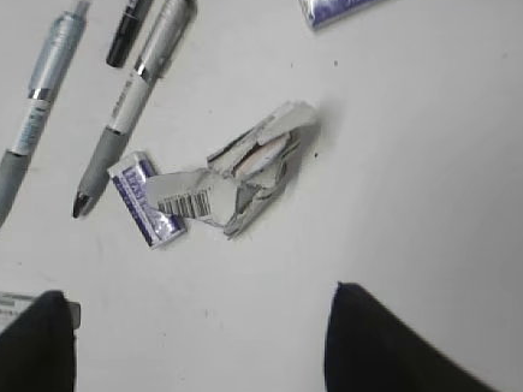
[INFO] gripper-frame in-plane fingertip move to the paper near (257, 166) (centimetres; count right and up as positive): (3.0, -2.4)
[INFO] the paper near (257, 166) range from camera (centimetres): 28.0
